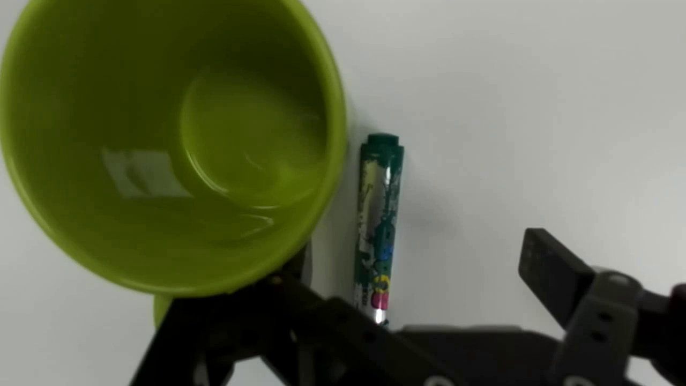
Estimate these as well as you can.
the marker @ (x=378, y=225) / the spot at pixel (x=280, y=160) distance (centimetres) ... 5.5
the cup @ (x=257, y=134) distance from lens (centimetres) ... 18.3
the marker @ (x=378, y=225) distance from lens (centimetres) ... 17.6
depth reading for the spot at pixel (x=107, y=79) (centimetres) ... 13.4
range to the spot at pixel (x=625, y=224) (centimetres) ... 18.8
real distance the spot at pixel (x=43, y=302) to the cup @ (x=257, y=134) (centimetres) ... 14.8
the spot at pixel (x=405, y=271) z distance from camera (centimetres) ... 19.6
